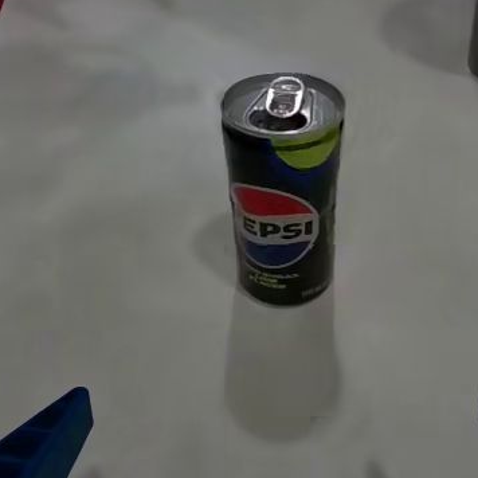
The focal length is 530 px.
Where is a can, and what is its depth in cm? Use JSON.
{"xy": [282, 151], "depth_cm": 20.0}
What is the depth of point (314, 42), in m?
0.505
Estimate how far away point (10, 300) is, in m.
0.270
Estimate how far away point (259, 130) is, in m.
0.198
